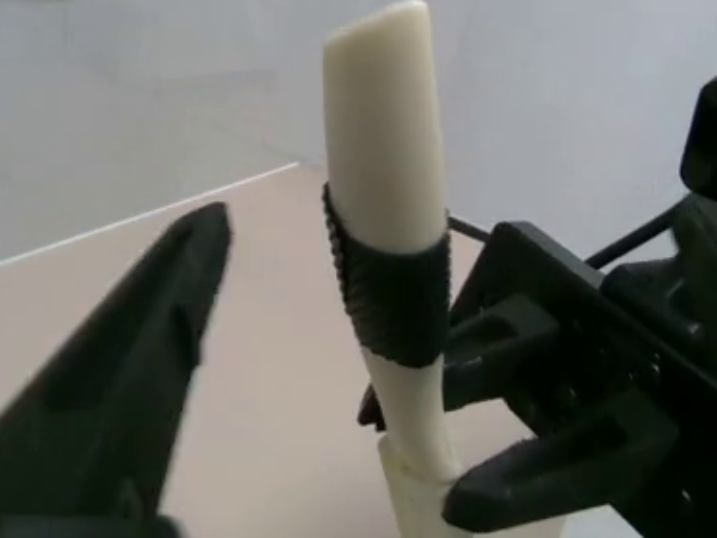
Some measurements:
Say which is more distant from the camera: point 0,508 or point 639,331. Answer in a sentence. Point 639,331 is the farther one.
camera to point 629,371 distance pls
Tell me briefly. 0.169 m from the camera.
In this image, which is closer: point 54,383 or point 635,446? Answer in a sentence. Point 54,383 is closest.
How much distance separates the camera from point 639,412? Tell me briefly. Roughly 0.156 m from the viewpoint.
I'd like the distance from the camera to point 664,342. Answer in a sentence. Point 664,342 sits about 0.162 m away.
